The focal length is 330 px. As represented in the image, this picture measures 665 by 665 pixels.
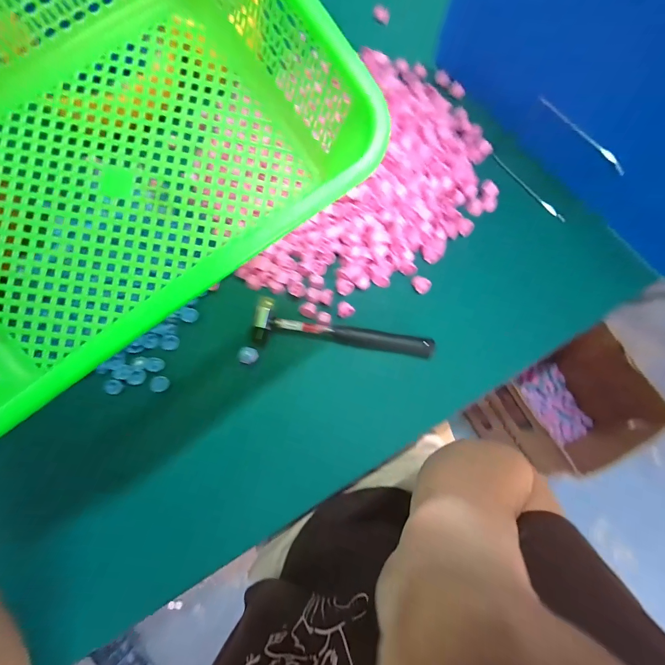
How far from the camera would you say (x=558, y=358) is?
3.332 ft

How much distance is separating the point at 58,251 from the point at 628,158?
1.069m

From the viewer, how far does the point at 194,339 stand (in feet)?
1.426

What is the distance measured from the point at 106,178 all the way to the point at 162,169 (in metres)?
0.044

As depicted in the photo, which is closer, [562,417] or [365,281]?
[365,281]

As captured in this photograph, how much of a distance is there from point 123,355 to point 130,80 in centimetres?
29.8

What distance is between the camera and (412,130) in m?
0.475

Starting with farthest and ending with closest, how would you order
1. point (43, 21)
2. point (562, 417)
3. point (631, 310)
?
1. point (631, 310)
2. point (562, 417)
3. point (43, 21)

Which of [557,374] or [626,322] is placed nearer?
[557,374]

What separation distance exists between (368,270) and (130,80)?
0.310 metres

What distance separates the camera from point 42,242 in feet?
0.856

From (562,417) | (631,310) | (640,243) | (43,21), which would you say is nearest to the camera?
(43,21)

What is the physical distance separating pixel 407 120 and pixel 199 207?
36.3cm

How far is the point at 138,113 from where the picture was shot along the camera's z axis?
0.883ft

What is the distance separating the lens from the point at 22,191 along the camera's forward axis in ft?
0.846

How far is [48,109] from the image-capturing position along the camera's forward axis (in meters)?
0.263

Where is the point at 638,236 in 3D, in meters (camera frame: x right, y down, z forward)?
(0.664, -0.209, 0.707)

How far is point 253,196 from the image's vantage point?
11.14 inches

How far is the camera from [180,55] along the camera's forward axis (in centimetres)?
27.4

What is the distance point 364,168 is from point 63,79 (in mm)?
259

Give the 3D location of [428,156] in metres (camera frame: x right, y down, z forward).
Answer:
(0.139, -0.255, 0.471)

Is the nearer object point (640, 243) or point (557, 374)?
point (640, 243)

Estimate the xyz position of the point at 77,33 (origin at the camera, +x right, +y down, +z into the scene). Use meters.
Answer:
(-0.200, -0.235, 0.256)
